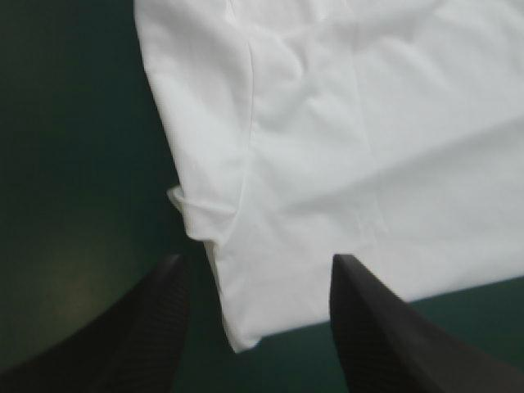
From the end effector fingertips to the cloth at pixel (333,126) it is 190 millimeters.
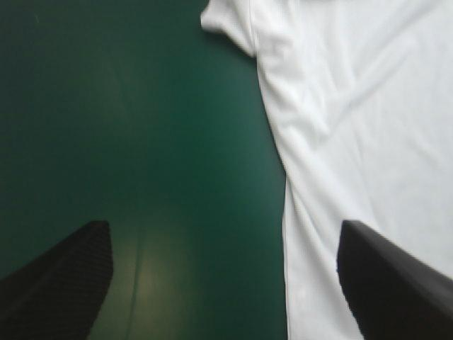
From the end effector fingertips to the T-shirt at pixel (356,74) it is 312 millimeters.
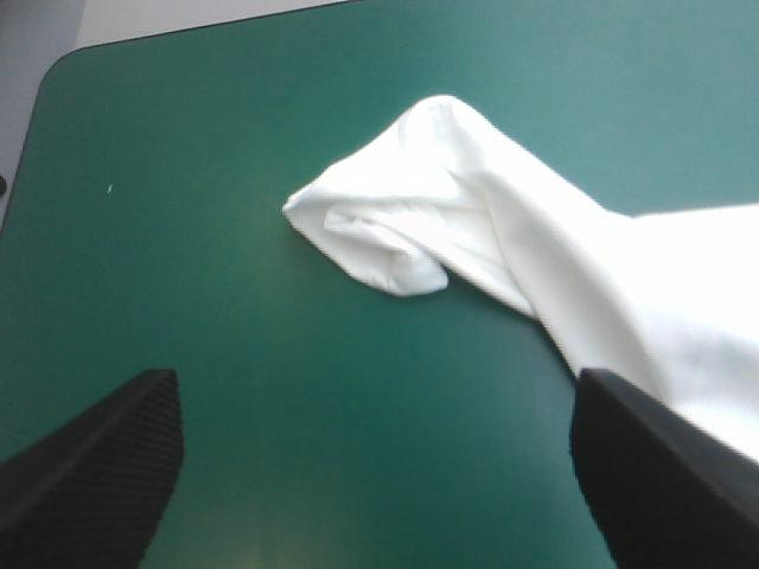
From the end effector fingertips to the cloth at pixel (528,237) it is 183 millimeters.
